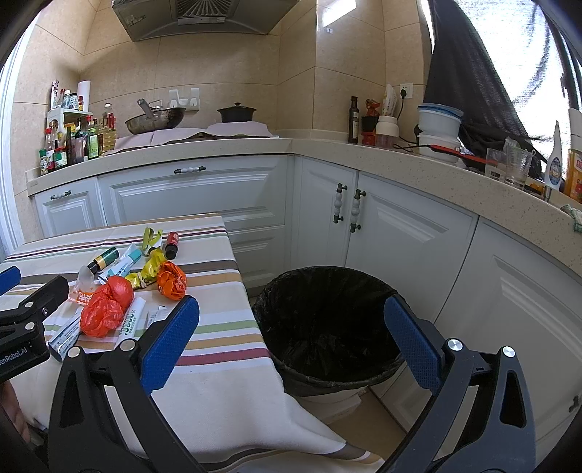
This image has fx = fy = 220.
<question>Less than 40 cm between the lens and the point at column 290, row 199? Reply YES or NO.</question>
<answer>NO.</answer>
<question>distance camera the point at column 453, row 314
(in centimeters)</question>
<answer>33.2 cm.</answer>
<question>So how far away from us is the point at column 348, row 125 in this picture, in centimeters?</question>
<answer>96.3 cm.</answer>
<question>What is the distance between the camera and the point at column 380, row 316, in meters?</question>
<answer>0.405 m.</answer>
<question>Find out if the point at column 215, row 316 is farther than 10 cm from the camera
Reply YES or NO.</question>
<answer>YES.</answer>
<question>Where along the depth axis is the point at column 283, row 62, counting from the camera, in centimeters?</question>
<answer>106.3 cm.</answer>
